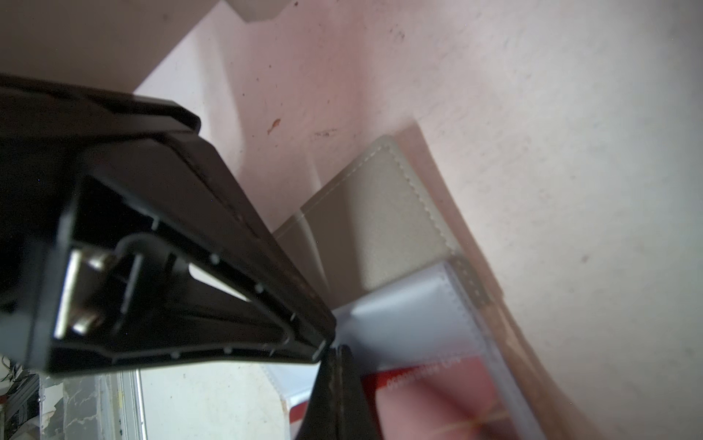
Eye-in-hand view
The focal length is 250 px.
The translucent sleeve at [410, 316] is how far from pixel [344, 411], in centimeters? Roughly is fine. Somewhere around 3 cm.
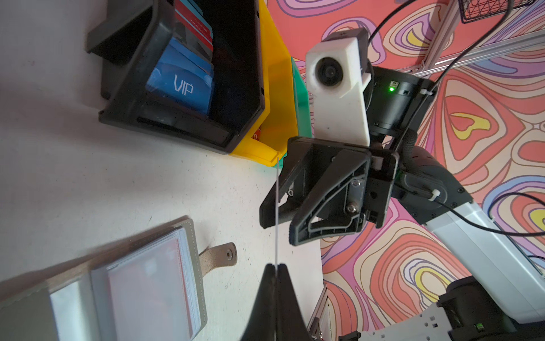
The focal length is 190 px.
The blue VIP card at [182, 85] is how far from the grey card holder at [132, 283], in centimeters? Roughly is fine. Somewhere around 16 cm.
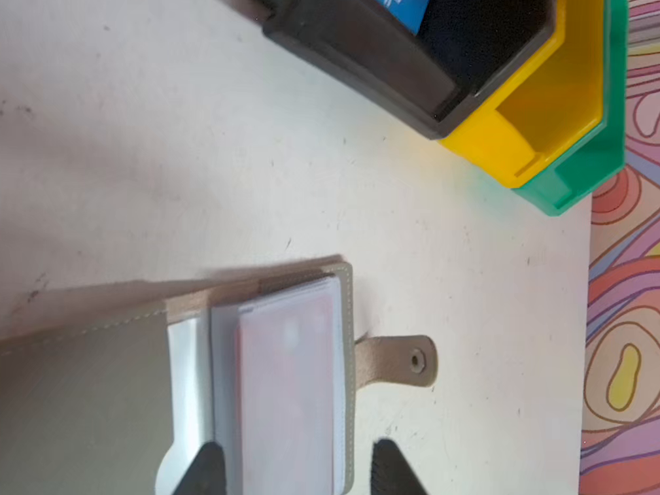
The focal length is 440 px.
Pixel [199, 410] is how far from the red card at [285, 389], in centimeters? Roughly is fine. Somewhere around 4 cm.
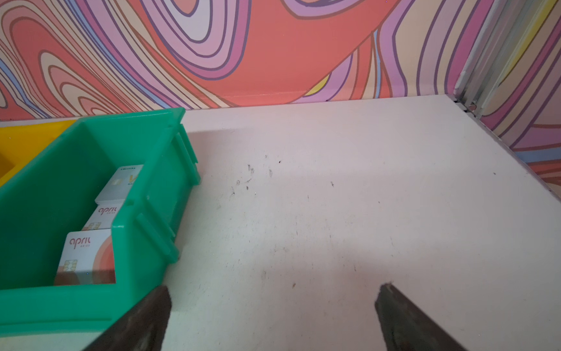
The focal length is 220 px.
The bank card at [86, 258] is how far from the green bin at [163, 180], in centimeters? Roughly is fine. Somewhere around 9 cm.
